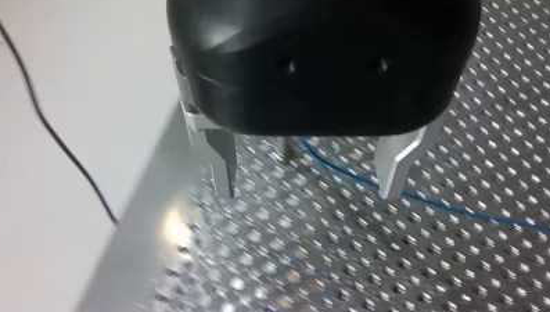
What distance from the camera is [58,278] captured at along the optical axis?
33.8 cm

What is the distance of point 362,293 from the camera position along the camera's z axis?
1.084ft

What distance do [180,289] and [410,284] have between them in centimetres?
18.3

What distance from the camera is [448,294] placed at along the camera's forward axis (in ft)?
1.079

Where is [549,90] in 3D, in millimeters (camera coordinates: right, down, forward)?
(260, -62, 402)

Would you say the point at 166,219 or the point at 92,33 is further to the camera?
the point at 92,33

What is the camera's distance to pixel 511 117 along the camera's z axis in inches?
15.38

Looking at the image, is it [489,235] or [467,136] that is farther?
[467,136]

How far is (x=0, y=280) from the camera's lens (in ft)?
1.107

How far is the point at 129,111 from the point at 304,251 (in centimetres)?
20.8

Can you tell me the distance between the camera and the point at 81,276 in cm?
33.8

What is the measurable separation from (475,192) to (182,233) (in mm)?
253

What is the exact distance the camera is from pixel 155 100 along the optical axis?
403mm

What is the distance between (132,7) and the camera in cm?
44.7

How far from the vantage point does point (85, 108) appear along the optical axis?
401 millimetres

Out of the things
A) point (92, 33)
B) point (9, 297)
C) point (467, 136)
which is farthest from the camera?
point (92, 33)

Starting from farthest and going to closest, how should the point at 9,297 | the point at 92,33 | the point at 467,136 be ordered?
the point at 92,33, the point at 467,136, the point at 9,297

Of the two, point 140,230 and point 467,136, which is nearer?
point 140,230

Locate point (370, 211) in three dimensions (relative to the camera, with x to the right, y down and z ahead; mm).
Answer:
(81, 47, 356)

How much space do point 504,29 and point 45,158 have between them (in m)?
0.461

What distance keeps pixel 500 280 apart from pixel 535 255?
0.038 m

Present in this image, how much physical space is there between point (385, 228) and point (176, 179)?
0.185 meters

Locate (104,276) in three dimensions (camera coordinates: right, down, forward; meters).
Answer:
(-0.137, 0.097, 0.338)
